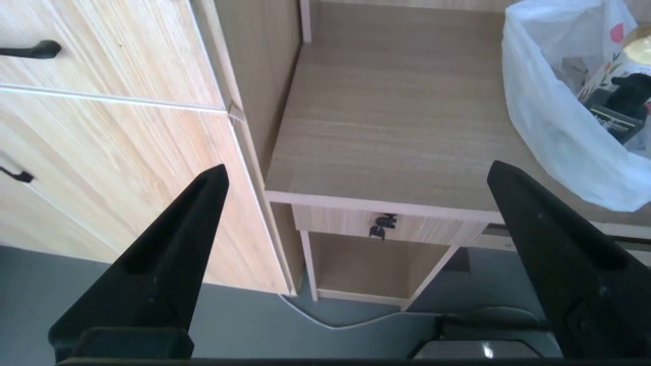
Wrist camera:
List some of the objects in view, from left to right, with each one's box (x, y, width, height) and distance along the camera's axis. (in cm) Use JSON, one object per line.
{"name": "black plastic item", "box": [0, 40, 62, 19], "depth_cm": 32.0}
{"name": "wooden cabinet", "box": [0, 0, 225, 109], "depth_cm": 31.3}
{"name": "black plastic item", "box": [0, 167, 34, 16], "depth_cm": 56.6}
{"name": "wooden cabinet", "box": [0, 90, 288, 202], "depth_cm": 50.6}
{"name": "black plastic item", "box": [49, 165, 180, 197], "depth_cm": 7.3}
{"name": "black plastic item", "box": [488, 161, 163, 198], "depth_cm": 7.9}
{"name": "white plastic bag", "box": [502, 0, 149, 211], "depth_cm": 41.4}

